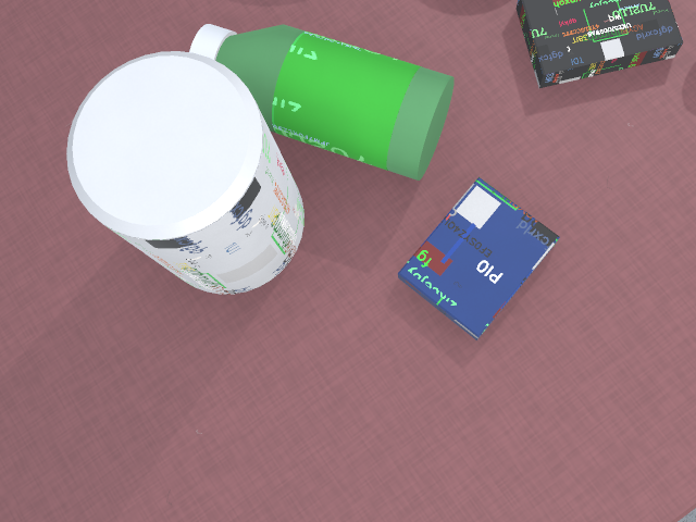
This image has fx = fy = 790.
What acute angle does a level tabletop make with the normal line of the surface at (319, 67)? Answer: around 88 degrees
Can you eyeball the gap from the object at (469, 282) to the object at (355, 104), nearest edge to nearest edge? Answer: around 20 mm
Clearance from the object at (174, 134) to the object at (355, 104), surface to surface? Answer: around 8 mm
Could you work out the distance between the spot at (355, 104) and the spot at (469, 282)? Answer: around 96 mm
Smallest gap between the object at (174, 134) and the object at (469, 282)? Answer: around 51 mm
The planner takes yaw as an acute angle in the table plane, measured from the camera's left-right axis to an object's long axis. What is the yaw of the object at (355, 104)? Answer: around 21 degrees
